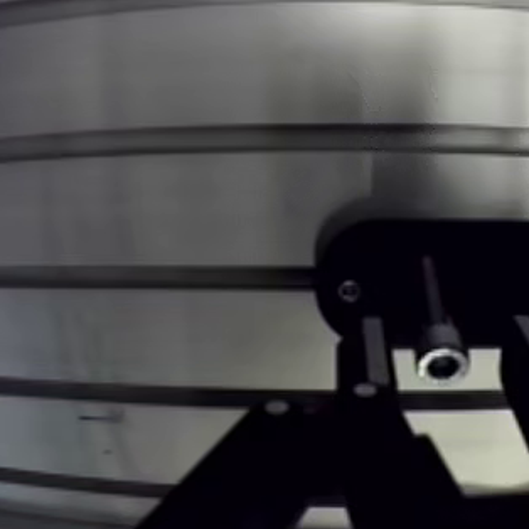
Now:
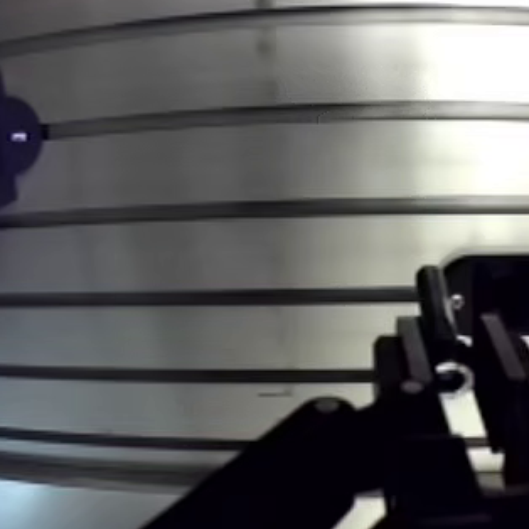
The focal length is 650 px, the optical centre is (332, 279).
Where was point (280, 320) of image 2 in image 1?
[101, 313]
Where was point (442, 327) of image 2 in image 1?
moved
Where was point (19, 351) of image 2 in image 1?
out of view
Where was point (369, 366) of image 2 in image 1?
[231, 384]
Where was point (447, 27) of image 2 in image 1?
out of view
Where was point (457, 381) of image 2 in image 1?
on the gripper
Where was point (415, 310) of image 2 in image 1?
[294, 304]
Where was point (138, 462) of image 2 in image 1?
out of view
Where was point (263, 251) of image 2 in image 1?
[71, 211]
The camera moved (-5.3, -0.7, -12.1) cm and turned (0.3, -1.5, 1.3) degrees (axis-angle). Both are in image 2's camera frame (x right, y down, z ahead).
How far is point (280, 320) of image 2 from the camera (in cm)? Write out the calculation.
Same point in image 1: (101, 313)
Lens distortion: too large to triangulate
Depth ≈ 36.1 cm
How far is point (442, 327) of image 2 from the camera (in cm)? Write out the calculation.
Same point in image 1: it moved, so can't triangulate
Depth ≈ 17.8 cm
